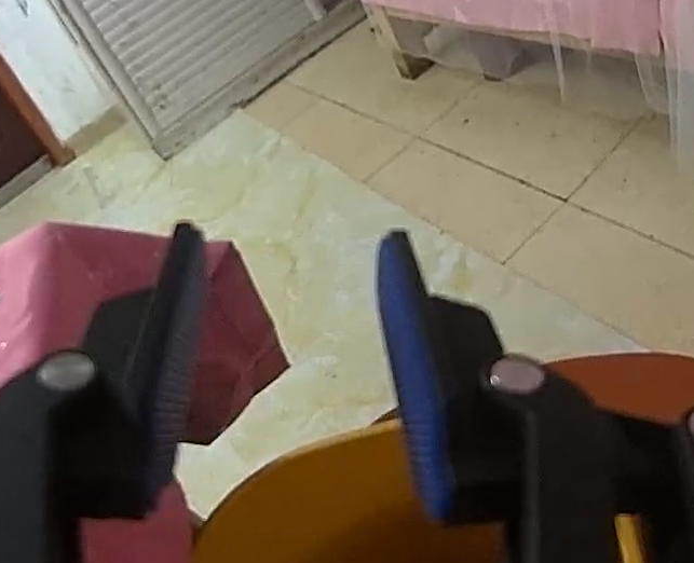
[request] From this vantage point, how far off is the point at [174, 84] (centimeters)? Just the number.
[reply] 207.9
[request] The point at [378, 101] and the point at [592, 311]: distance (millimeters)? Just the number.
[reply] 1003
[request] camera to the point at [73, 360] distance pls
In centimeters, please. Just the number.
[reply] 8.1
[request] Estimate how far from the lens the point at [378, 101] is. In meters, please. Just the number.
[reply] 1.838
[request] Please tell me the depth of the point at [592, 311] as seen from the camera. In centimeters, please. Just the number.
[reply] 108.2
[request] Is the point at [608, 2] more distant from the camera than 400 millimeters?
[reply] yes
